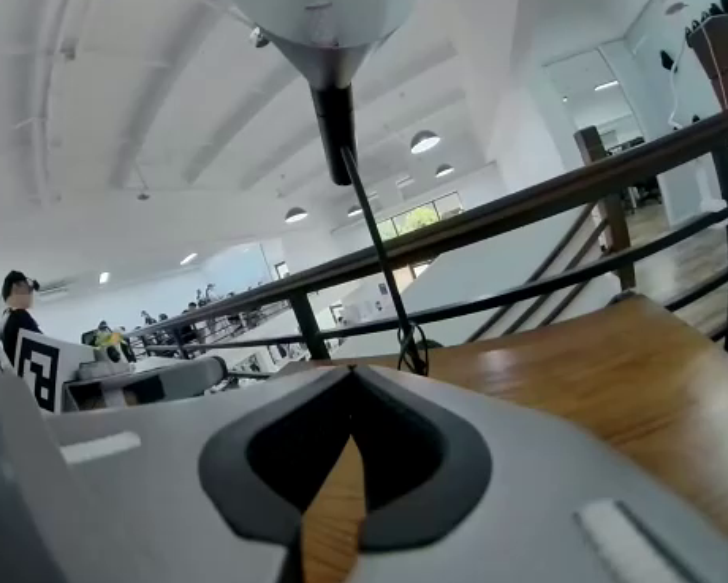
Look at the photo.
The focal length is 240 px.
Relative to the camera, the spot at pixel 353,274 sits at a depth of 0.7 metres.
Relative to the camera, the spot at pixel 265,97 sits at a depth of 2.8 metres.
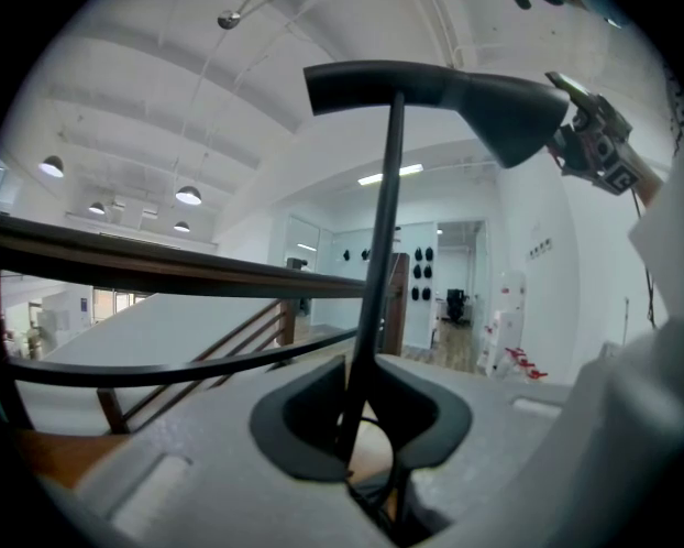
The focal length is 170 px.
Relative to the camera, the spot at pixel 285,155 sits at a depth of 2.7 metres.
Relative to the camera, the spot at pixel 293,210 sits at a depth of 3.5 metres.
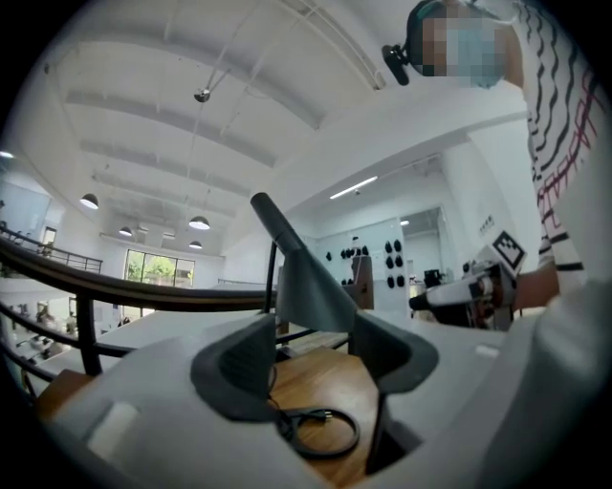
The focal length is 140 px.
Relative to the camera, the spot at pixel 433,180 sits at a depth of 2.6 metres.
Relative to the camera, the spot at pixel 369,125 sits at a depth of 1.5 metres.
